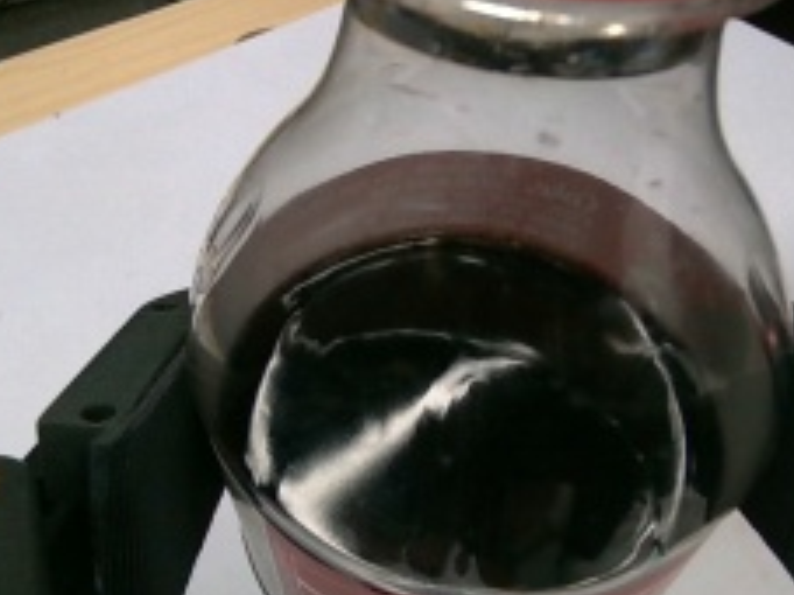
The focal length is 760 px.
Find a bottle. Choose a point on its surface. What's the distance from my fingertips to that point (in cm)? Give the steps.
Where the fingertips would meet: pixel (480, 343), depth ≈ 11.2 cm
Bottle: pixel (491, 320), depth ≈ 6.7 cm
Forward = object depth - fingertip depth = 6.7 - 11.2 = -4.5 cm
Right of the fingertips ≈ -0.3 cm
Down from the fingertips ≈ -0.3 cm
Straight-line distance = √(forward² + right² + down²) = √((-4.5)² + (-0.3)² + (-0.3)²) = 4.5 cm
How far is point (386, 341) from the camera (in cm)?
6.8
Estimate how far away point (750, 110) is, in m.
0.432
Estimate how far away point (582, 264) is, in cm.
6.6
